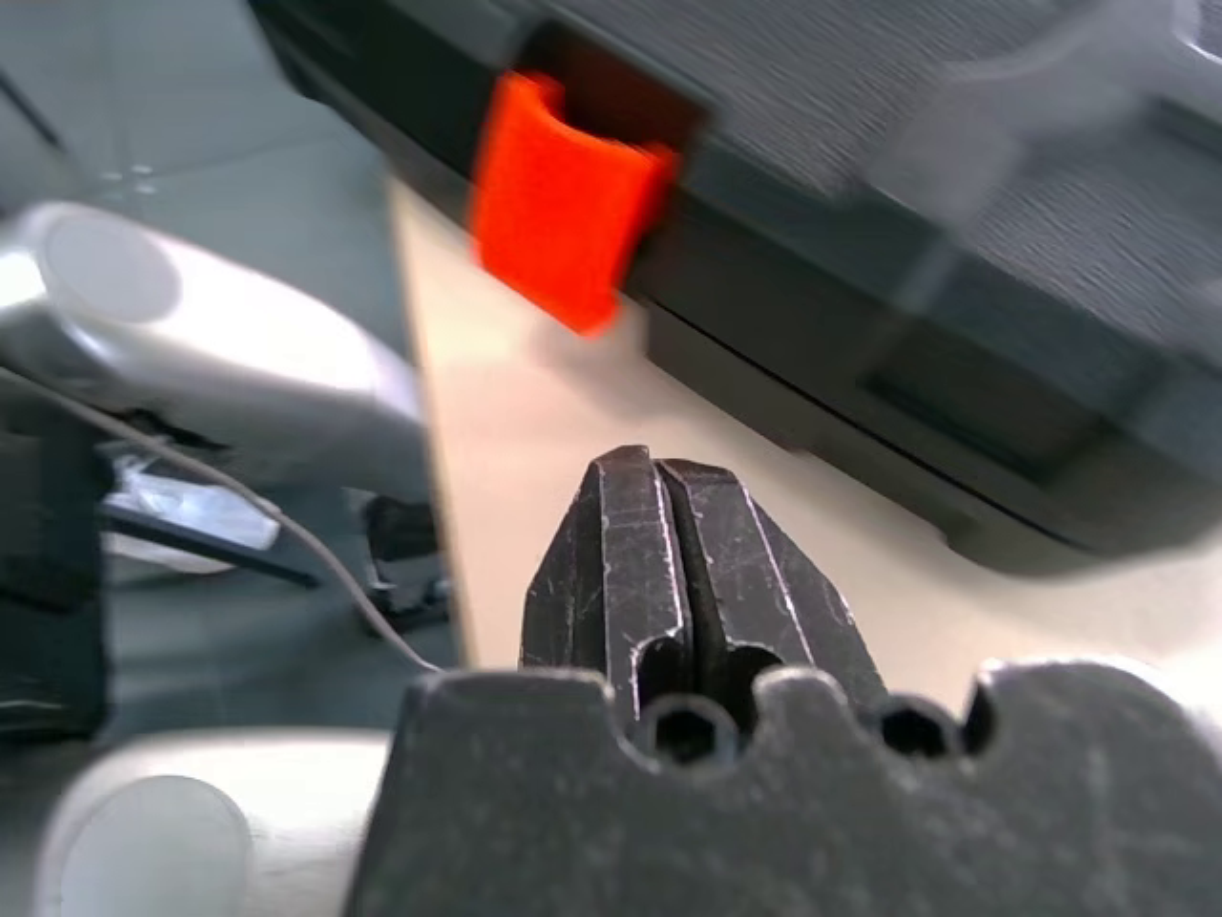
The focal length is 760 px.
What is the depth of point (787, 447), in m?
0.192
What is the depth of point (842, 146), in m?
0.137
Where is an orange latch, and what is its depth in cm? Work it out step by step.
Position in the image: (566, 199)
Edges: (477, 166), (639, 238)
Span in pixels = sqrt((639 - 477)^2 + (238 - 166)^2) = 177 px
True span: about 3.6 cm
Distance = focal length * true span / span in pixels = 760 * 3.6 / 177 = 15.5 cm
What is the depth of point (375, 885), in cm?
4.3
